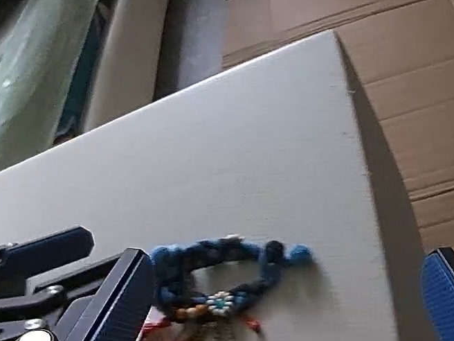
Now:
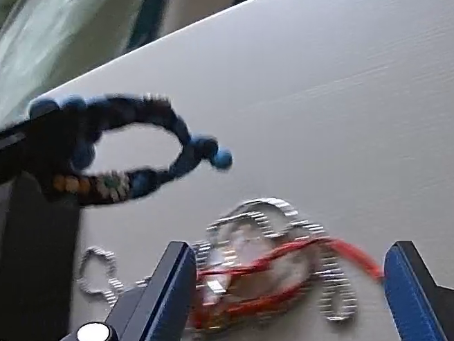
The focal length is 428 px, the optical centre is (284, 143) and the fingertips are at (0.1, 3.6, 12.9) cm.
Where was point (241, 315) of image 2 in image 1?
out of view
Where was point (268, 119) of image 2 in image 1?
[173, 206]
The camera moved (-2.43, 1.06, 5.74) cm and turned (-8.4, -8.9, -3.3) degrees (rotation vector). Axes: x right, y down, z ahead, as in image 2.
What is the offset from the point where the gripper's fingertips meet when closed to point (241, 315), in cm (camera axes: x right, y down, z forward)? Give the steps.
Same point in image 1: out of view, so can't triangulate
Depth ≈ 17.8 cm
Right of the camera ≈ -1.9 cm
Down from the camera ≈ 7.6 cm
From the fingertips = (right, down, depth) - fingertips = (-1.9, 7.6, 17.8) - (0.1, 3.6, 12.9) = (-2.0, 4.0, 4.9) cm
Would closing now pinch that exact spot? no
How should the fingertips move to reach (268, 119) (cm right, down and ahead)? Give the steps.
Same point in image 1: (173, 206)
Lens distortion: too large to triangulate
Depth ≈ 21.8 cm
Right of the camera = (x - centre x) · depth / focal length = (268 - 284) · 21.8 / 428 = -0.8 cm
Down from the camera = (y - centre y) · depth / focal length = (119 - 143) · 21.8 / 428 = -1.2 cm
From the fingertips = (right, down, depth) - fingertips = (-0.8, -1.2, 21.8) - (0.1, 3.6, 12.9) = (-0.9, -4.8, 8.9) cm
Would closing now pinch that exact spot? no
